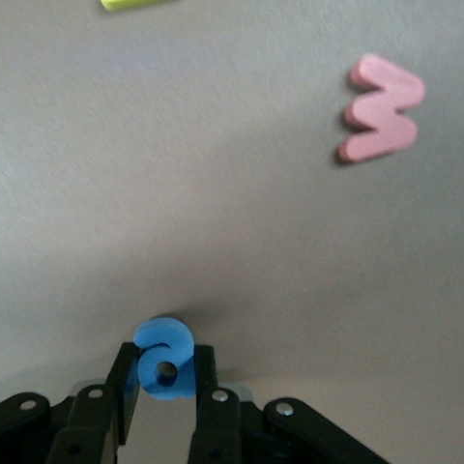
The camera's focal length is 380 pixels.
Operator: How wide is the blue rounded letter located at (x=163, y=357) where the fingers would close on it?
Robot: 0.9 inches
